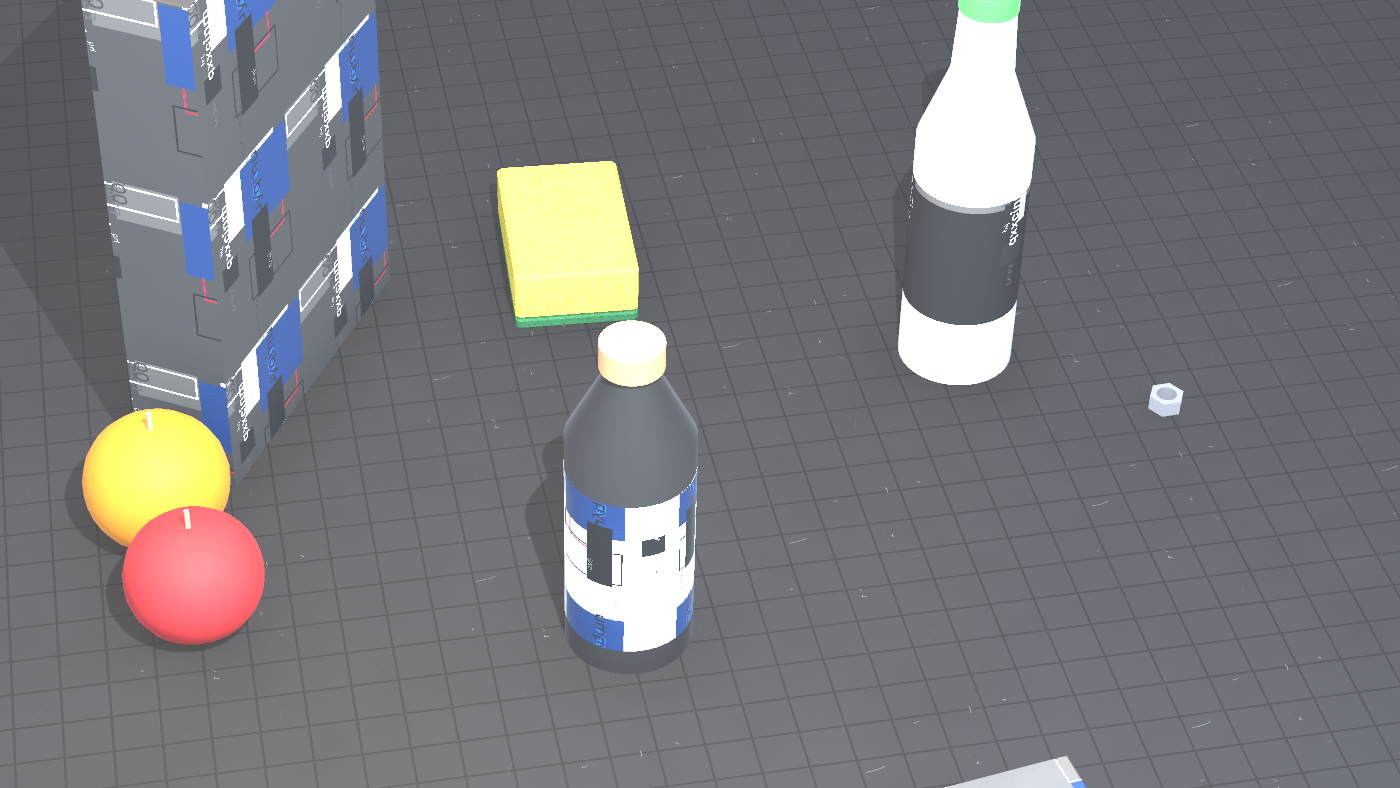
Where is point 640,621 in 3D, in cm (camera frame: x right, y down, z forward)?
(-2.7, 10.5, 137.1)

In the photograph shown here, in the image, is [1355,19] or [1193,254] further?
[1355,19]

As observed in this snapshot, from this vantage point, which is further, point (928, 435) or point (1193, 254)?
point (1193, 254)

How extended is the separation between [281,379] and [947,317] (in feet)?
1.122

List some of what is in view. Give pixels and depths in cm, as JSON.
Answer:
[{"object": "sponge", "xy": [567, 244], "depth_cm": 159.0}]

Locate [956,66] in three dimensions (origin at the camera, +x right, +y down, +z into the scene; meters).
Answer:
(0.126, -0.161, 1.462)

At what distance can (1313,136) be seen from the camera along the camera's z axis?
1.746 metres

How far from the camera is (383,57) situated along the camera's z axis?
5.860 ft

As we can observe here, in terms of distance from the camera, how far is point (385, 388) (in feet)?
5.080

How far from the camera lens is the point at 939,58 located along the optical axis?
1.800 meters

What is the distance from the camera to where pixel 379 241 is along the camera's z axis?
62.61 inches

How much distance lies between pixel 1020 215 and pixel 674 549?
0.282 metres

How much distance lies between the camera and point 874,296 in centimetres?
161.8

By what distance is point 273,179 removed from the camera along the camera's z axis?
1438 millimetres

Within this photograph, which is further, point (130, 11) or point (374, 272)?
point (374, 272)

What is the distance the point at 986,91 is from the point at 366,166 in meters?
0.327

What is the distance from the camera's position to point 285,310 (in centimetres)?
149.1

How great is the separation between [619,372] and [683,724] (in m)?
0.179
